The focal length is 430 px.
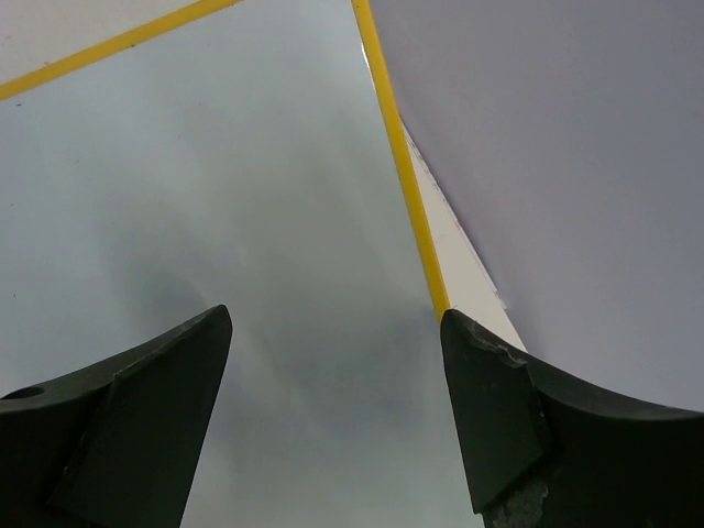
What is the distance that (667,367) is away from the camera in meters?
0.297

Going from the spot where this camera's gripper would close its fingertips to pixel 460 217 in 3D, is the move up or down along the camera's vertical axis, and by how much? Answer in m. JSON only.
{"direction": "up", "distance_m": 0.062}

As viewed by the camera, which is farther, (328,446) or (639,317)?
(639,317)

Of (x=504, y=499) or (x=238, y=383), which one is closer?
(x=504, y=499)

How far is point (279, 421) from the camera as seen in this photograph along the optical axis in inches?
7.53

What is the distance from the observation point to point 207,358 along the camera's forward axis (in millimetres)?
130

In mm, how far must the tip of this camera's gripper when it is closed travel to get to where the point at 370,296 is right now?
35

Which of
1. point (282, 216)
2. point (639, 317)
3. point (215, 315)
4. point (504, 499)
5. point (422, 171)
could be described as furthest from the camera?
point (422, 171)

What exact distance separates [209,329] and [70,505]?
2.58 inches

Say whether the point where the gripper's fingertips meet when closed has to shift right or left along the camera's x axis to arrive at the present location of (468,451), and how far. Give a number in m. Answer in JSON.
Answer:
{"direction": "right", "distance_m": 0.038}

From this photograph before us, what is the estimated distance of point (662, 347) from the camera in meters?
0.292

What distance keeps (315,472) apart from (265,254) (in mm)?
99

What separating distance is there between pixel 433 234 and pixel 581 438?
0.295 m

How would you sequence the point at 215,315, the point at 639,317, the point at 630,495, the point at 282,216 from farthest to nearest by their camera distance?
the point at 639,317
the point at 282,216
the point at 215,315
the point at 630,495

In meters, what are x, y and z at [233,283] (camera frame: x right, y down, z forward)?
(-0.052, 0.006, 0.188)

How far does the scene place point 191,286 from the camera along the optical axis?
0.621 ft

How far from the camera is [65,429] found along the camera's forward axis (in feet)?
0.217

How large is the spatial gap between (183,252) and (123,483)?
0.120 m

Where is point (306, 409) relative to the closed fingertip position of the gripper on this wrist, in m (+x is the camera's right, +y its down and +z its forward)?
(-0.014, 0.045, 0.041)

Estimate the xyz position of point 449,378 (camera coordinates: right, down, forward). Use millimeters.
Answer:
(31, 35, 139)

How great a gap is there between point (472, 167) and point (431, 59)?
83mm

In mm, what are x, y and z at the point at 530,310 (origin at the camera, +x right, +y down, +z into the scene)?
(151, 34, 364)

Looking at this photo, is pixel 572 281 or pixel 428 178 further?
pixel 428 178

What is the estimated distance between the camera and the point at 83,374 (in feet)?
0.293

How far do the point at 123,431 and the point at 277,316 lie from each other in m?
0.105

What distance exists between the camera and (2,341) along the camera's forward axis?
7.40 inches

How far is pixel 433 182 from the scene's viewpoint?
14.07 inches
